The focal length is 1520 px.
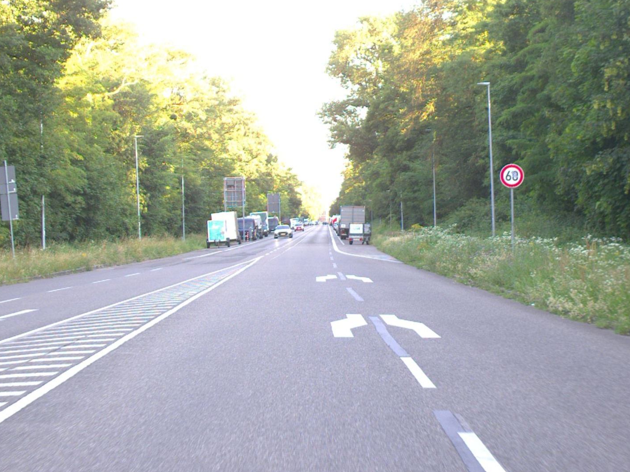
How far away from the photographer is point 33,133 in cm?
7508

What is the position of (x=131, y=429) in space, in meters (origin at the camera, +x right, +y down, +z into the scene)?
(-1.41, 1.48, 11.70)

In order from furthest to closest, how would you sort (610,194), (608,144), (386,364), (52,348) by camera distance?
1. (610,194)
2. (608,144)
3. (52,348)
4. (386,364)

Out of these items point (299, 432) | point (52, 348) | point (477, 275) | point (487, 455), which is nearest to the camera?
point (487, 455)

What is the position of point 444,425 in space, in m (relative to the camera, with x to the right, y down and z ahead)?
(1.02, 1.49, 11.99)

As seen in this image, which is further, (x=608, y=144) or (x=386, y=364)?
(x=608, y=144)

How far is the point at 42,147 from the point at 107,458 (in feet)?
219

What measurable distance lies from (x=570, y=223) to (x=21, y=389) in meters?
48.3

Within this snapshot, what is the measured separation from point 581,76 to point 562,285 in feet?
68.6

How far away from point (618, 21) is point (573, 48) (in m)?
7.13

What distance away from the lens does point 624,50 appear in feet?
146

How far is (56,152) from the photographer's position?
75.2 m

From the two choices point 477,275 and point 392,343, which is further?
point 477,275

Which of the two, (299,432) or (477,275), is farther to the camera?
(477,275)

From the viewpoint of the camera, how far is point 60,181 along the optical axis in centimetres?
7387

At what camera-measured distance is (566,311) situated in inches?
1016

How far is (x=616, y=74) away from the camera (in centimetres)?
4144

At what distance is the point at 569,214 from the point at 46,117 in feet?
72.6

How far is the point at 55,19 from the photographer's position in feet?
208

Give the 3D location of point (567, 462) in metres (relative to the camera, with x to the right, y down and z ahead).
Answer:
(1.69, 1.51, 10.18)

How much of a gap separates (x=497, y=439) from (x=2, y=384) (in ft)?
19.3

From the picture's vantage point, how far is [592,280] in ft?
88.6

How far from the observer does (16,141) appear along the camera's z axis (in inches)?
2376
